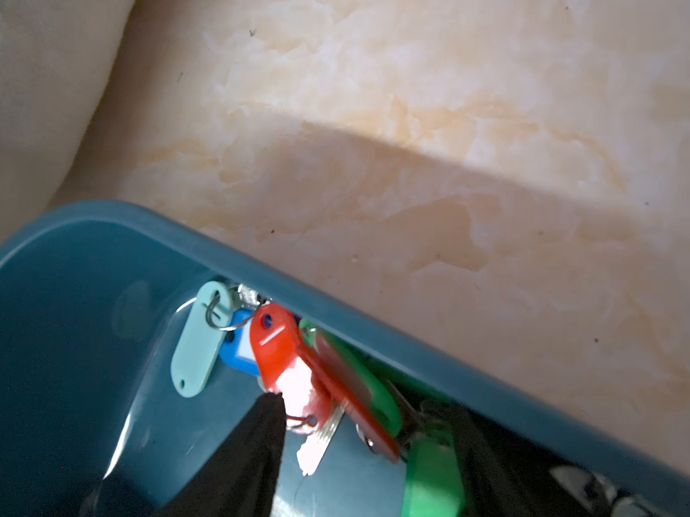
[request] In which horizontal direction in the image must the bare silver key at (315, 444) be moved to line up with the gripper?
[reply] right
[request] From the gripper's point of view, is the red-tagged key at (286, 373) more than 5 centimetres off center from its aim line? Answer yes or no.
[reply] no
[request] With this view, which vertical direction should the gripper go to avoid bumping into the bare silver key at (315, 444)?
[reply] up
